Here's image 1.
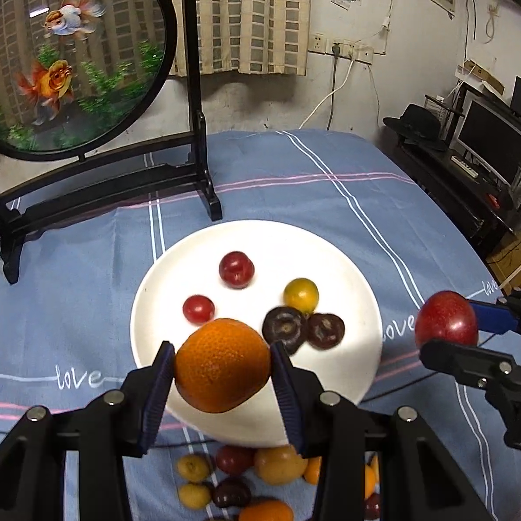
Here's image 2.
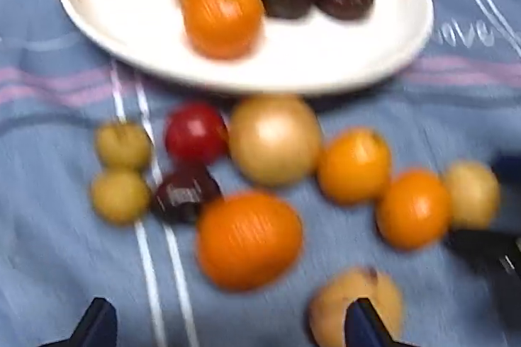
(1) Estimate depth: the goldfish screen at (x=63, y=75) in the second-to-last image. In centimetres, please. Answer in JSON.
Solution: {"result_cm": 21.6}
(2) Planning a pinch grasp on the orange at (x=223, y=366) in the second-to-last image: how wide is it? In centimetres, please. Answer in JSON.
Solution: {"result_cm": 4.4}
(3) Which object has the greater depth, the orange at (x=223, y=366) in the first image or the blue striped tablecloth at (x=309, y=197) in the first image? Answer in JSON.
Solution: {"result": "blue striped tablecloth"}
